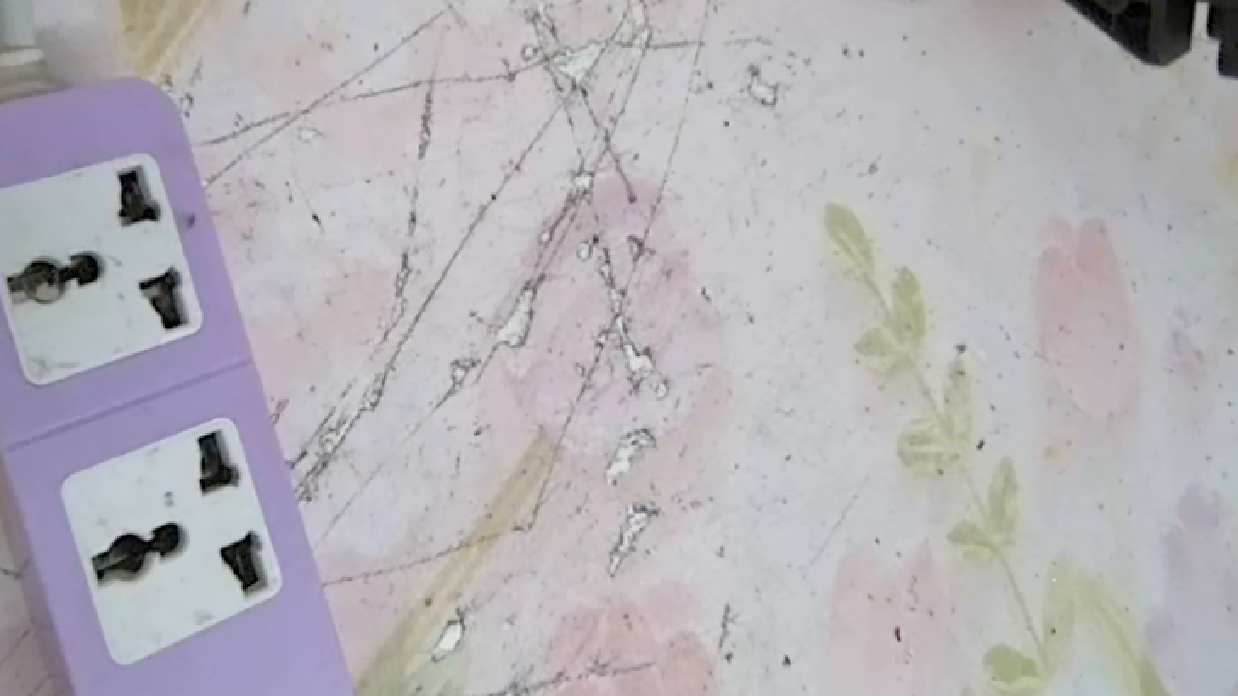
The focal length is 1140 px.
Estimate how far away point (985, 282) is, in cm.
36.9
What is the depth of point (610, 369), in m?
0.30
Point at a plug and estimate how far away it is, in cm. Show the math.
Pixel: (124, 409)
Edges: (22, 569), (293, 486)
Size in the image = sqrt((293 - 22)^2 + (569 - 486)^2) = 283 px
Actual size: about 5.0 cm
Depth = focal length * actual size / size in the image = 1140 * 5.0 / 283 = 20.1 cm
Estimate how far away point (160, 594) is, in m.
0.21
